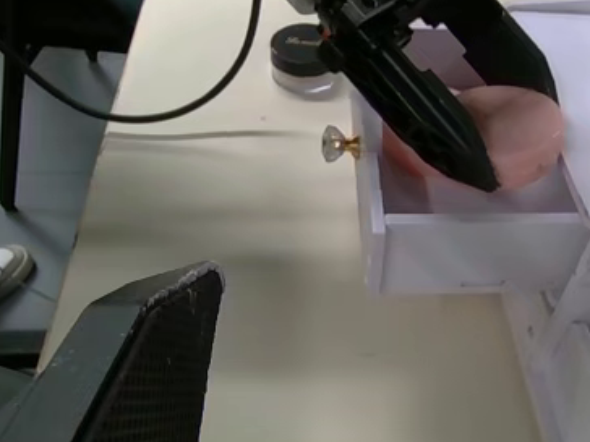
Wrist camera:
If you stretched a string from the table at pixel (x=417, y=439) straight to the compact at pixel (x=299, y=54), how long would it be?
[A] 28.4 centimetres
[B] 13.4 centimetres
A
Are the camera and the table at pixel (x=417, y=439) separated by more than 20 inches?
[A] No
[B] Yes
A
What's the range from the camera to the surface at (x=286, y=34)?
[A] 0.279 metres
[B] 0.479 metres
B
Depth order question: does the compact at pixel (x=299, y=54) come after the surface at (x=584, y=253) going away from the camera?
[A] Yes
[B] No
A
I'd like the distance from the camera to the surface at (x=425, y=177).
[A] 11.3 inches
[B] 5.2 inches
A
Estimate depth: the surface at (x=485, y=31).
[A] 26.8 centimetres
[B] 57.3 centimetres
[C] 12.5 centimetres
A
